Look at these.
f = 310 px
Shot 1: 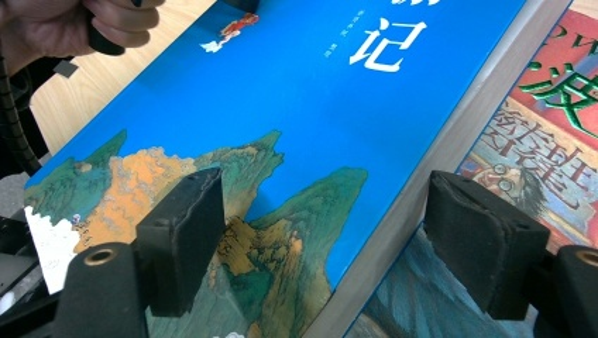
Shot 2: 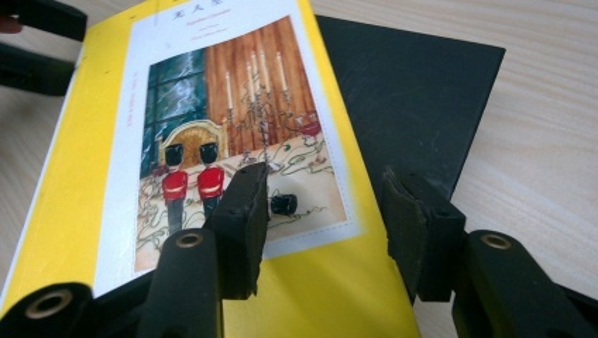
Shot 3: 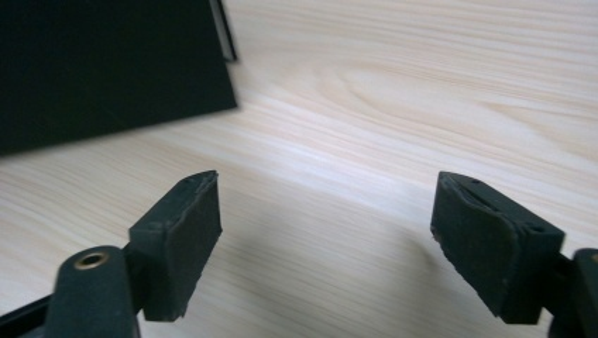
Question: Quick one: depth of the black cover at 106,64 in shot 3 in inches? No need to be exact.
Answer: 5 inches

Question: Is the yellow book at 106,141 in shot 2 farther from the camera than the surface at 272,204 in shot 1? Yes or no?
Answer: Yes

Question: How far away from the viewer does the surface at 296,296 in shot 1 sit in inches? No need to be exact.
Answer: 3 inches

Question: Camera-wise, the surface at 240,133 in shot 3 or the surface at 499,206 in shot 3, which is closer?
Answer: The surface at 499,206 in shot 3

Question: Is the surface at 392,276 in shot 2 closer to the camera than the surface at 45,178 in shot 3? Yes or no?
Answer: Yes

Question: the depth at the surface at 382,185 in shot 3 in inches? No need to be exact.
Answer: 5 inches

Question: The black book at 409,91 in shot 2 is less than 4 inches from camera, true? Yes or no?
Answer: No

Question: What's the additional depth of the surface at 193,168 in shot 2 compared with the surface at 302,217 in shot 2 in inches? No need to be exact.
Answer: 1 inch

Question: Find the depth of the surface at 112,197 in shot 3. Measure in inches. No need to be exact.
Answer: 5 inches

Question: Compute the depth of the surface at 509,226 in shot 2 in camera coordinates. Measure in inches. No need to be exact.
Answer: 6 inches

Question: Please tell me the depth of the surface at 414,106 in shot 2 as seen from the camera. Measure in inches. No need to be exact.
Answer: 5 inches

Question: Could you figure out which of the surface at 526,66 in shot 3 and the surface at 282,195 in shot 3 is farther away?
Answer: The surface at 526,66 in shot 3

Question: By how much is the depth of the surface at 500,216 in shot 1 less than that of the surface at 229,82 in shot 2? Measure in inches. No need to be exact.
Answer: 3 inches

